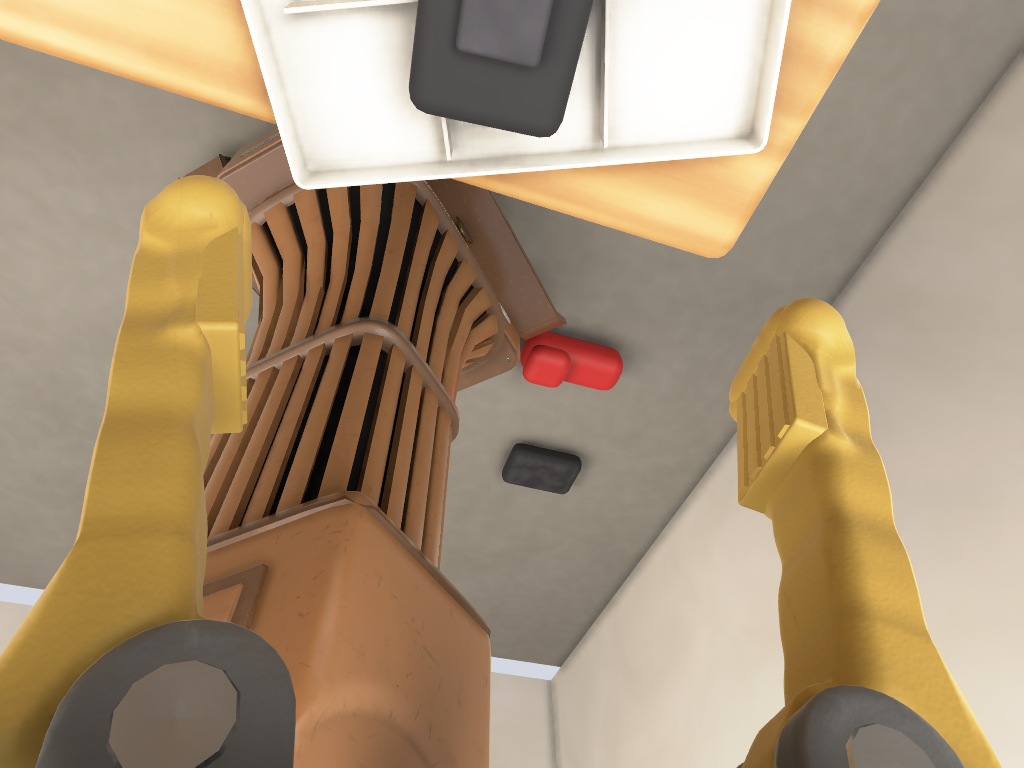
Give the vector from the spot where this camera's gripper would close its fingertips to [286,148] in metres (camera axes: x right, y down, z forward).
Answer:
(-0.140, -0.129, 0.274)

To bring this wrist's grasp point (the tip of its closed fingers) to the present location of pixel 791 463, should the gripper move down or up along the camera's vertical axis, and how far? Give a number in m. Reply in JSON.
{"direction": "down", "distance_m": 0.030}

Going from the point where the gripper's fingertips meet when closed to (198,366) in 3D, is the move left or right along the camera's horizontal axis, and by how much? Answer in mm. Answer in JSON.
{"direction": "left", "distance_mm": 42}

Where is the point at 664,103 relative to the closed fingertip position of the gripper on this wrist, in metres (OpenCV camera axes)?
(0.096, -0.161, 0.285)

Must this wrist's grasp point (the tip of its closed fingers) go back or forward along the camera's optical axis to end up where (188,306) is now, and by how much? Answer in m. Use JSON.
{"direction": "back", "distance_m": 0.041}

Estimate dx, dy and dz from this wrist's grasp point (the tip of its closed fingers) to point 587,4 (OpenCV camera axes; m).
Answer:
(0.038, -0.179, 0.206)

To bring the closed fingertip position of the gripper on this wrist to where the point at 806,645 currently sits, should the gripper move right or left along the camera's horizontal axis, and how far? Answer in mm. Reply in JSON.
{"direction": "right", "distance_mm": 38}

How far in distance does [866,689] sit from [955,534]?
44.40 inches

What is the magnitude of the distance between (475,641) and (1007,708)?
74.9 cm

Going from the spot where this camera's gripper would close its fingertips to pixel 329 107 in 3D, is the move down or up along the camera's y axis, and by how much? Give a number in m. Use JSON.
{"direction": "up", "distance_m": 0.158}

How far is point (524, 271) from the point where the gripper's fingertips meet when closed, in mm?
1046

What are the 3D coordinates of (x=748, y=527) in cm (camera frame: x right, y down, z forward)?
(52.8, 32.0, 147.5)

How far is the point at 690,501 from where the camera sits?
1.741 m

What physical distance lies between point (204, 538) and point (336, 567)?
0.410m

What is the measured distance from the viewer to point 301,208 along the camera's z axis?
3.199 feet

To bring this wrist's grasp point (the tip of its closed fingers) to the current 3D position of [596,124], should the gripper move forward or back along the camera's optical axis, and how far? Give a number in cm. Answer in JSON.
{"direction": "forward", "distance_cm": 29.3}

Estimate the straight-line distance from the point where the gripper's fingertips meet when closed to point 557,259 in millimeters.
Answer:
1192

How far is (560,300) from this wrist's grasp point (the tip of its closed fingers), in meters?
1.240

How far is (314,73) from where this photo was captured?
405 mm

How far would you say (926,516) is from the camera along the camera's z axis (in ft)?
3.419
